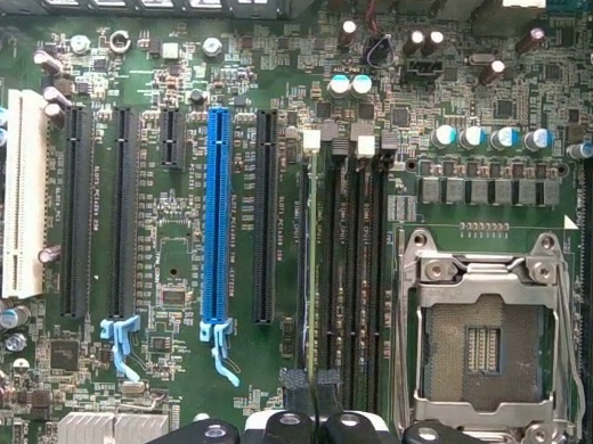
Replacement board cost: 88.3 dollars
Where along the depth axis is the motherboard seen at 187,75, counting from the camera? Use a full sentence. Answer: Measured from the camera, the motherboard seen at 187,75 is 19.7 centimeters away.
depth from camera for the empty processor socket seen at 482,338
Use a full sentence. Answer: The estimated depth of the empty processor socket seen at 482,338 from the camera is 19.7 centimeters.
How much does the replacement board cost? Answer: 88.3 dollars
How far is pixel 582,30 from where the picture was taken? Use a full sentence. Answer: In camera coordinates, pixel 582,30 has a depth of 20.0 centimeters.
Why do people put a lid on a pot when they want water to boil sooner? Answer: The lid keeps heat and steam from escaping, so the water warms up faster.
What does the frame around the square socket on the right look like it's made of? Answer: Shiny metal
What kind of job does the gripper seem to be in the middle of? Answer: Handling a memory stick on a circuit board
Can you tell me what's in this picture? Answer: A green computer motherboard seen from above, with black, blue and white expansion slots, memory slots and a metal-framed processor socket, and a gripper at the bottom edge.
camera to pixel 212,244 distance pls
Use a full sentence. Answer: From the viewpoint of this photo, pixel 212,244 is 18.9 centimeters away.
